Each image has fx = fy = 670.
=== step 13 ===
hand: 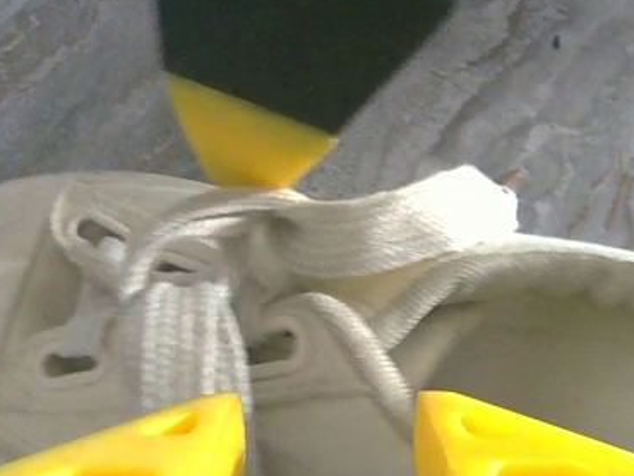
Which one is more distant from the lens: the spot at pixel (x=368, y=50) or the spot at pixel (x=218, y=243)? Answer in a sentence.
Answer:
The spot at pixel (x=218, y=243) sits farther back.
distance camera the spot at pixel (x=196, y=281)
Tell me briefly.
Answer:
14.6 cm from the camera.
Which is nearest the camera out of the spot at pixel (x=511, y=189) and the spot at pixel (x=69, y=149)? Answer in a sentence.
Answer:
The spot at pixel (x=511, y=189) is the nearer one.
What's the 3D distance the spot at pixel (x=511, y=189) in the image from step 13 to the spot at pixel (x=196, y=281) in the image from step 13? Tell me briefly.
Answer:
Approximately 12.6 cm.
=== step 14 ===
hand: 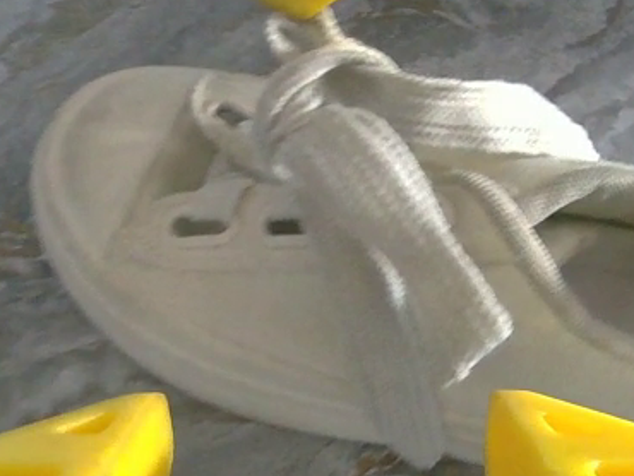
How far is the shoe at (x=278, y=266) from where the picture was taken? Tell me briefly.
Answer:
About 17.8 cm.
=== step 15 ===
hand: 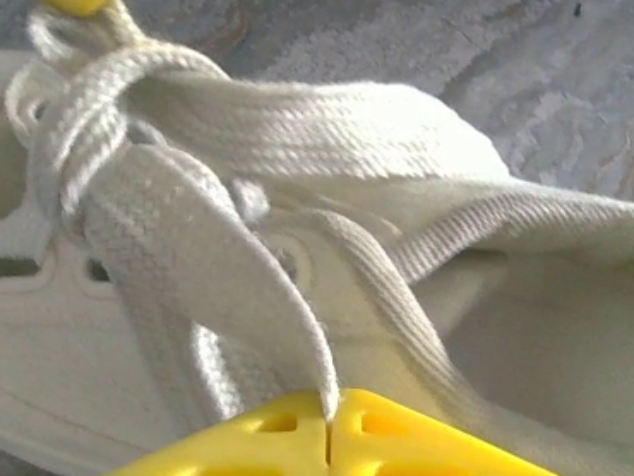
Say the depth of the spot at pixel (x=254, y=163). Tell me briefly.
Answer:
11.2 cm, roughly.
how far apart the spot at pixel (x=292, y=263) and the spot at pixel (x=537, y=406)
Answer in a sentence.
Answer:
They're about 6.0 cm apart.
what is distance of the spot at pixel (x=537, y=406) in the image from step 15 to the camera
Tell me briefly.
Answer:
13.3 cm.
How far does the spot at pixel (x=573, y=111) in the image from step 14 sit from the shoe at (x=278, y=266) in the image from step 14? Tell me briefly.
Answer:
About 14.2 cm, straight-line.
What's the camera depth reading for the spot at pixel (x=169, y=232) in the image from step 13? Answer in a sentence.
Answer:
The spot at pixel (x=169, y=232) in the image from step 13 sits about 14.7 cm away.
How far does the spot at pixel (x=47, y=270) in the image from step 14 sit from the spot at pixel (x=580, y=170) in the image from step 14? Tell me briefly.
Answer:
About 18.4 cm apart.
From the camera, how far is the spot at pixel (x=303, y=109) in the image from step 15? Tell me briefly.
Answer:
11.1 cm from the camera.
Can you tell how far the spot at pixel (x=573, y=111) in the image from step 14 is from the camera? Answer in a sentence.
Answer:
It's 25.3 cm away.
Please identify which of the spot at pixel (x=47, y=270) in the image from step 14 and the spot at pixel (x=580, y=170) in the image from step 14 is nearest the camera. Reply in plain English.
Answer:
The spot at pixel (x=580, y=170) in the image from step 14, it seems.
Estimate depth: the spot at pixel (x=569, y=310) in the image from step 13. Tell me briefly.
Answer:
Roughly 14.9 cm from the viewpoint.
